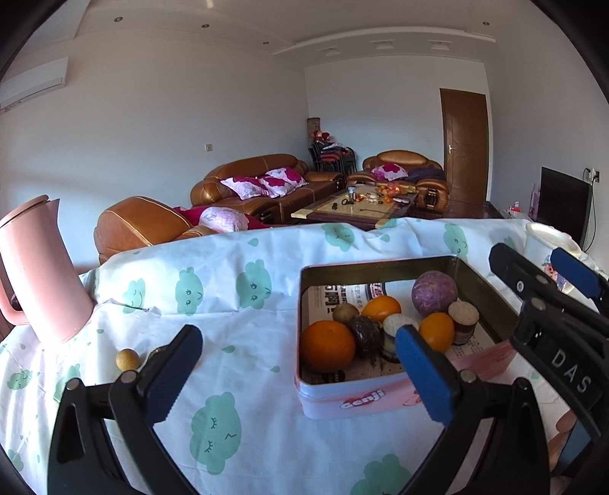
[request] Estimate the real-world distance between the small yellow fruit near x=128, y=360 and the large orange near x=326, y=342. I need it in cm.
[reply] Around 19.8 cm.
